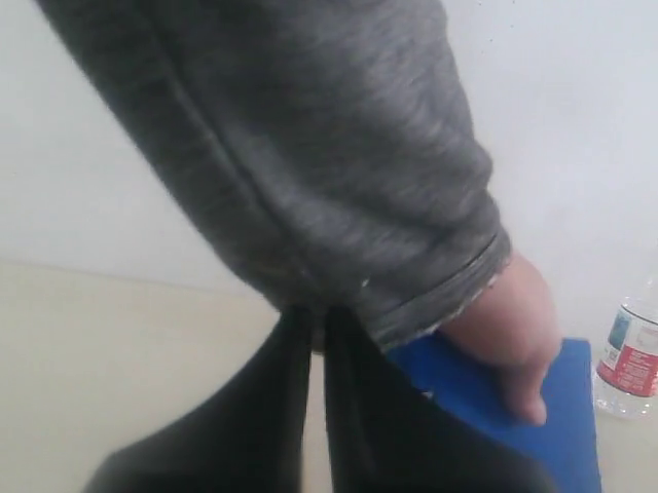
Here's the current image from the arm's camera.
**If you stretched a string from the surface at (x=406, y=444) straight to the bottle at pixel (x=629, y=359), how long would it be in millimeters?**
630 mm

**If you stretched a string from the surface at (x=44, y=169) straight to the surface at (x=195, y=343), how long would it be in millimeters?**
312 mm

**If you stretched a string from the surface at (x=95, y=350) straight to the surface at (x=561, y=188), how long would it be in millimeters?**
603 mm

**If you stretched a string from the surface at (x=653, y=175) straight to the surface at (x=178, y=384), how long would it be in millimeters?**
642 mm

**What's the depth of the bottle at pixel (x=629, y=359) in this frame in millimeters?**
Depth: 580 mm.

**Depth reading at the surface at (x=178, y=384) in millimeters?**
It's about 507 mm away.

